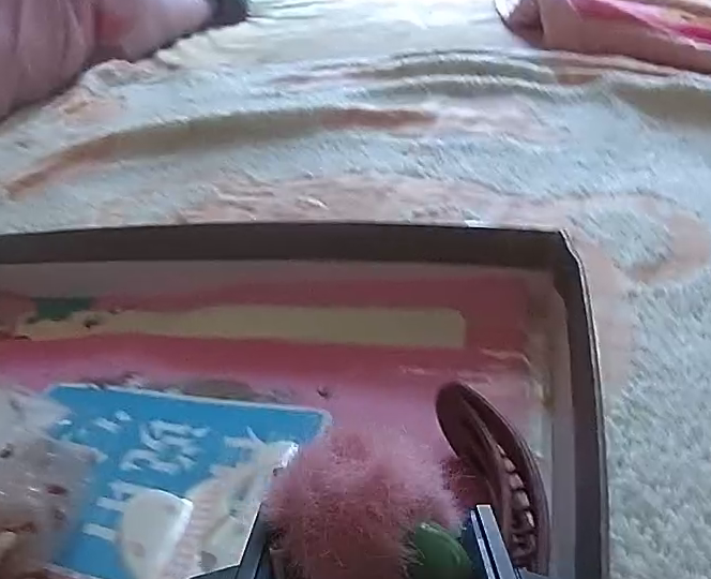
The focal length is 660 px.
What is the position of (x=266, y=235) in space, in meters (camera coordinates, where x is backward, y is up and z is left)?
(-0.284, 0.024, 0.039)

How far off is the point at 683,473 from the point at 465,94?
0.409 m

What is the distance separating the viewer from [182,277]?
11.80 inches

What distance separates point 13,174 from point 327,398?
45.7 cm

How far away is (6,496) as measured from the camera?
16.2cm

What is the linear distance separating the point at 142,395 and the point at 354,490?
157 millimetres

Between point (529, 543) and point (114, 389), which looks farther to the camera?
point (114, 389)

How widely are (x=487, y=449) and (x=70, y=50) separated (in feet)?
2.757

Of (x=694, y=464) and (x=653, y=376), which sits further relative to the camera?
(x=653, y=376)

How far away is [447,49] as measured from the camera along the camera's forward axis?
2.272ft

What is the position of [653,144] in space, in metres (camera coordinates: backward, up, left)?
(-0.427, 0.108, -0.210)

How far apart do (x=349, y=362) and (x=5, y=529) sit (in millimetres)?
139

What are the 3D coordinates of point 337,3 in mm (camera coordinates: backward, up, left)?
(-1164, 541, 36)

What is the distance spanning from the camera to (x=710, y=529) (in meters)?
0.164

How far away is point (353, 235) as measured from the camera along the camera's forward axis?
0.274 meters

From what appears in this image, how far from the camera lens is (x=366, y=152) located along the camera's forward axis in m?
0.442

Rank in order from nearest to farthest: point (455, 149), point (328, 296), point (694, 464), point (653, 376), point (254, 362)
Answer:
point (694, 464)
point (653, 376)
point (254, 362)
point (328, 296)
point (455, 149)

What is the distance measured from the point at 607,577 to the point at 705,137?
41.5 cm

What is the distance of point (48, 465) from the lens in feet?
0.583

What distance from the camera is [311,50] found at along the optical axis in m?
0.785

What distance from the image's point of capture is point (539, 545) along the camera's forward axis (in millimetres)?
130

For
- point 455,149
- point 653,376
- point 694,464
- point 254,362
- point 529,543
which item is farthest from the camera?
point 455,149
